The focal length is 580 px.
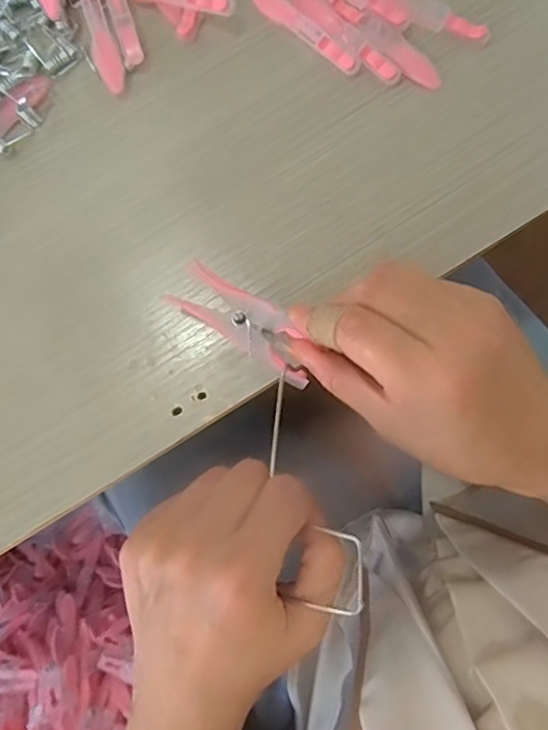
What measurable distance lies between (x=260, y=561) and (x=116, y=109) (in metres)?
0.25

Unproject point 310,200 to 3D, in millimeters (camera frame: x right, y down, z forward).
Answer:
(19, -88, 299)

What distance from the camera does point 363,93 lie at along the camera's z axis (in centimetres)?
29.9

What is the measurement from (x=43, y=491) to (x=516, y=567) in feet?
0.75

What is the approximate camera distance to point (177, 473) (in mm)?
507

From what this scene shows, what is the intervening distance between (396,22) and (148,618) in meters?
0.32

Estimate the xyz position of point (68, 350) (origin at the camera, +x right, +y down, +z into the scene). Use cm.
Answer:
(-10.6, -0.9, 30.6)

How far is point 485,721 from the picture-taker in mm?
213

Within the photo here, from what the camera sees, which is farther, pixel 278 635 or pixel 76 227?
pixel 76 227

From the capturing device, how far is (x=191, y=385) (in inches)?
11.65

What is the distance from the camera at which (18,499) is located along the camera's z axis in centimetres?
30.1

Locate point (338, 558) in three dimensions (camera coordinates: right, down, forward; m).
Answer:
(0.029, 0.083, 0.263)

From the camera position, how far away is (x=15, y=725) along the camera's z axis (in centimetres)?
69.1

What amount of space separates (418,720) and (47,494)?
191 mm

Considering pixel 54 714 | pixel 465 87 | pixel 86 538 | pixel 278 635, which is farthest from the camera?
pixel 86 538

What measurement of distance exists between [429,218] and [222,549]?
188mm

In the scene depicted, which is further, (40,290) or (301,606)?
(40,290)

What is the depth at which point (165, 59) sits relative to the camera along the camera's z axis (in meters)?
0.31

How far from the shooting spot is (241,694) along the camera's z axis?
26.2cm

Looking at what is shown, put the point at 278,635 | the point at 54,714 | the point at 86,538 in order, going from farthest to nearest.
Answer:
the point at 86,538 > the point at 54,714 > the point at 278,635

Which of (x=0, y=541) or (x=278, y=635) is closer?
(x=278, y=635)

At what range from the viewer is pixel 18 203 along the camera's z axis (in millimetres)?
310

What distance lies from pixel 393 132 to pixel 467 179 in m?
0.05
